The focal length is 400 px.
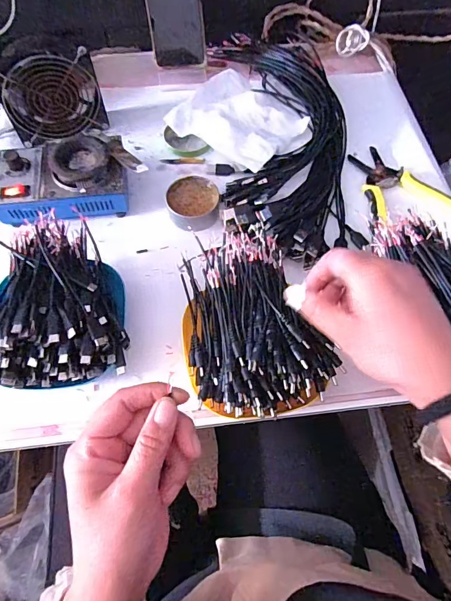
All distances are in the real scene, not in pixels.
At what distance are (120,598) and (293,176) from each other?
1.498 ft

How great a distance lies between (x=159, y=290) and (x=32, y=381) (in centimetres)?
15.7

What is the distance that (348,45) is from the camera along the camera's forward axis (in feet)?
2.035

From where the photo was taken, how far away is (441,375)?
24.4 cm

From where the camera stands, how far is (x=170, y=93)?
0.595 meters

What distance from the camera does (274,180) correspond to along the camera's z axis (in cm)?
50.0

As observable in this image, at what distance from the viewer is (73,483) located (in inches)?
9.58

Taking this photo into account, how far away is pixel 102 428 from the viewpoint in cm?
25.2

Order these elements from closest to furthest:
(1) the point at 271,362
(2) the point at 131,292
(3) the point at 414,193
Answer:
(1) the point at 271,362, (2) the point at 131,292, (3) the point at 414,193

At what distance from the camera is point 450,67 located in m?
0.840

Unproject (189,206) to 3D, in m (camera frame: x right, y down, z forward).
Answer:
(-0.044, -0.115, 0.491)

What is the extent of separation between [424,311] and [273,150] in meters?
0.343

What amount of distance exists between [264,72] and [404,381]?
53.8 cm

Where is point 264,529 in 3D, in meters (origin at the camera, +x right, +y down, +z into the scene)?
(0.041, 0.242, 0.423)

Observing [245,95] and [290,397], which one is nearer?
[290,397]

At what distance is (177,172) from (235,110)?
127 mm

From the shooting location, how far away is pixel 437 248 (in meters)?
0.405

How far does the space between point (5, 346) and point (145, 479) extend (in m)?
0.194

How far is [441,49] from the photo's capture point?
82.8cm

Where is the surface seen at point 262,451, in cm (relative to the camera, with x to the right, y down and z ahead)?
(4.2, 16.9, 44.7)

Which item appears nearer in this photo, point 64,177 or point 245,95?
point 64,177

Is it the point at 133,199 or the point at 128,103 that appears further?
the point at 128,103

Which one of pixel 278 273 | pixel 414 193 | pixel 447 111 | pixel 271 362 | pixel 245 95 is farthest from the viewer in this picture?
pixel 447 111
